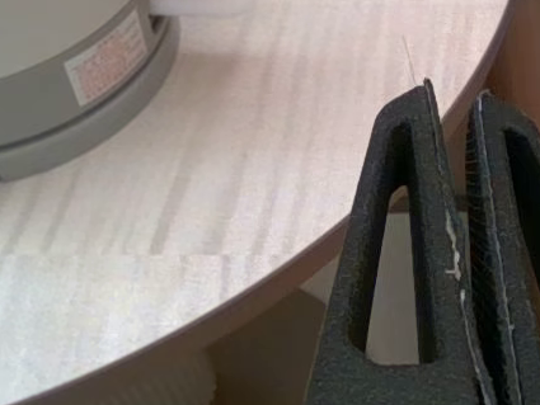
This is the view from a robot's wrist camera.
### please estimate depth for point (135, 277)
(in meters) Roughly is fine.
Close to 0.29 meters.

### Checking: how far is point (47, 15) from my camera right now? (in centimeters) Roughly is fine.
Looks like 27 centimeters.

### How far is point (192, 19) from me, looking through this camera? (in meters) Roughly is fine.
Roughly 0.36 meters from the viewpoint.

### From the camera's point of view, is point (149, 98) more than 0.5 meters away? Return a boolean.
false

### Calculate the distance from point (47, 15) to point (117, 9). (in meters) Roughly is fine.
Close to 0.03 meters.

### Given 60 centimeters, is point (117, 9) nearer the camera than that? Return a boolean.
true

